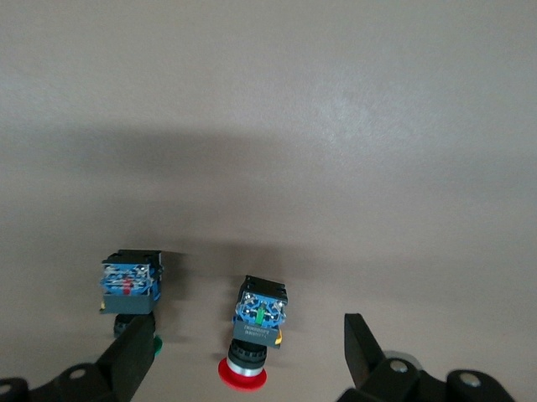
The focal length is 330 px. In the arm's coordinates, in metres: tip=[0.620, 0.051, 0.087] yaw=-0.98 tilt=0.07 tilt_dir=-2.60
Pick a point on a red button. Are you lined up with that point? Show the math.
Red button: at (256, 329)
Spot straight below the gripper: (255, 257)
Error right in the image ≈ 0.000 m
Error up in the image ≈ -0.045 m
Image right, in the arm's axes = (cos(yaw), sin(yaw)) = (cos(-0.98), sin(-0.98)) = (0.557, -0.830)
Image up, in the arm's axes = (-sin(yaw), cos(yaw)) = (0.830, 0.557)
Move = error right × image right + error up × image up = 0.000 × (0.557, -0.830) + (-0.045) × (0.830, 0.557) = (-0.037, -0.025) m
New position = tip + move = (0.620, 0.051) + (-0.037, -0.025) = (0.583, 0.026) m
Distance to move = √((-0.037)² + (-0.025)²) = 0.045 m
Lined up (within 0.02 m)? 0.045 ≥ 0.02, so no
